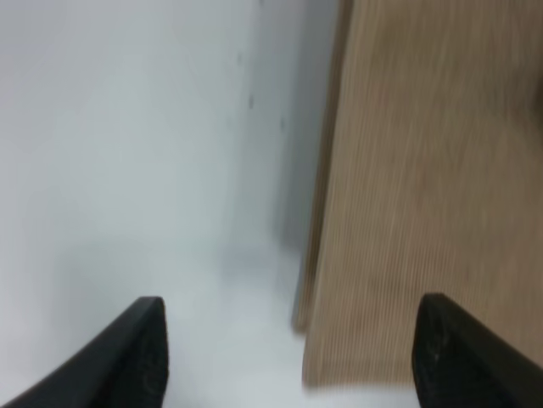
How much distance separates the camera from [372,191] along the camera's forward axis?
0.282m

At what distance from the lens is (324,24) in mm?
289

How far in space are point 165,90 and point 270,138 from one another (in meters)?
0.066

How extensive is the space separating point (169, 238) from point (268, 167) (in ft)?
0.263

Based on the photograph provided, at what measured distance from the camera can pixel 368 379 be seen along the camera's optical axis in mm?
304

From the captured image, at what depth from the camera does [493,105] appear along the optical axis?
0.913 feet

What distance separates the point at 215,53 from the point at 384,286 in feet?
0.530

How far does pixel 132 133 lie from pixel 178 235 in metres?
0.071

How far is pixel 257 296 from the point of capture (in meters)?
0.345

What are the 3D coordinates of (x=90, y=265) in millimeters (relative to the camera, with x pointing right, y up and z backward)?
(-118, -42, -339)

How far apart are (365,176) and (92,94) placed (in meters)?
0.163

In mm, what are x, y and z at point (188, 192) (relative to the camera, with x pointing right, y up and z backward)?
(-51, 6, -320)

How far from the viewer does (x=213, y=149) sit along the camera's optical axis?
30.7 centimetres

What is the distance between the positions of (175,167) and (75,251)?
0.089 metres

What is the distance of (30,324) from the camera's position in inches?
13.94

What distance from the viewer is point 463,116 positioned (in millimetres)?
279

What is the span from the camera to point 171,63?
11.38 inches

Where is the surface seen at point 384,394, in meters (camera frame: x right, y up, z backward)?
(0.083, -0.140, -0.378)
